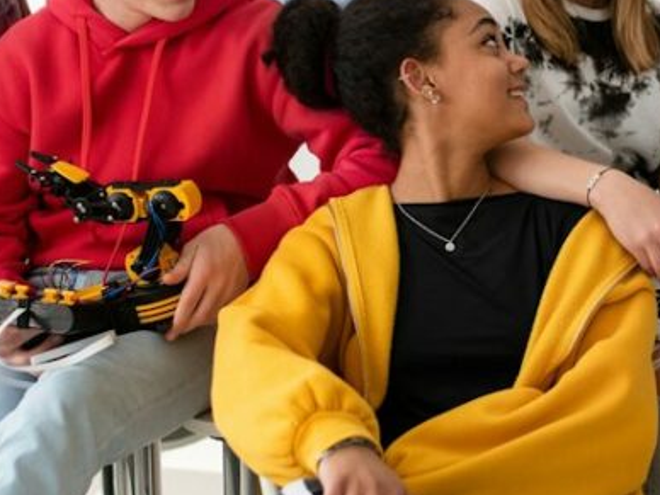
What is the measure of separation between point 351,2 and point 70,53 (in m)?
0.39

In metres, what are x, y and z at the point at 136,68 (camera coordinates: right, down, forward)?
(-0.26, -0.24, 1.92)

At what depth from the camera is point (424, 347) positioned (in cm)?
162

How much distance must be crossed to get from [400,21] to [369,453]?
0.59 metres

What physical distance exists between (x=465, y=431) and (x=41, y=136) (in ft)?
2.41

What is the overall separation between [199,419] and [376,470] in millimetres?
404

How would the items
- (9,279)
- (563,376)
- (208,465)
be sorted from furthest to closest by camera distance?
(208,465) → (9,279) → (563,376)

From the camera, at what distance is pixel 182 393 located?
169cm

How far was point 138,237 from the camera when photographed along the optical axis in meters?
1.86

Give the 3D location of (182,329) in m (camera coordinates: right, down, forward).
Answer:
(-0.17, 0.10, 1.70)

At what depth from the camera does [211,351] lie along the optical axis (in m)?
1.75

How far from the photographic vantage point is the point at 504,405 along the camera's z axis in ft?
5.00

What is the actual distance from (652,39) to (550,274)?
492mm

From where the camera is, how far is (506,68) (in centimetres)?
171

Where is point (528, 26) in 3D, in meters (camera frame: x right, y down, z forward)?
(0.27, -0.30, 1.93)

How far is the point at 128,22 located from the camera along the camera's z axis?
1936mm

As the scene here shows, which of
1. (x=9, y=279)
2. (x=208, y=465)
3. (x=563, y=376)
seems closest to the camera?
(x=563, y=376)

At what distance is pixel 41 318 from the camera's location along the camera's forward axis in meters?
1.64

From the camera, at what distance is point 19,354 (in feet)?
5.58

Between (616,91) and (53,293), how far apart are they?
2.65 feet

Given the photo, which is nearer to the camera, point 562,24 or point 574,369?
point 574,369

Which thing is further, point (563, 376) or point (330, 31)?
point (330, 31)

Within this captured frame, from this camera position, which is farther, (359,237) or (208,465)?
(208,465)
